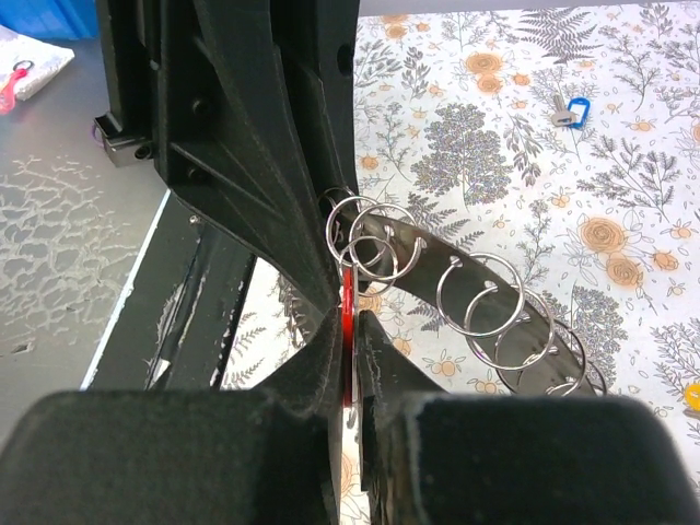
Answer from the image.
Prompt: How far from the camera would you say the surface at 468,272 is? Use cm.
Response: 11.7cm.

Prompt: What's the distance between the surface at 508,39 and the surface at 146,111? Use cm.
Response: 55.5cm.

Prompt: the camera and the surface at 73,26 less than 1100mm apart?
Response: Yes.

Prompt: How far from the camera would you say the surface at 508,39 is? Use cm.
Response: 56.2cm.

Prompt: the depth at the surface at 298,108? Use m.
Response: 0.141m.

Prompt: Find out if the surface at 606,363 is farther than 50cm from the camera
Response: No.

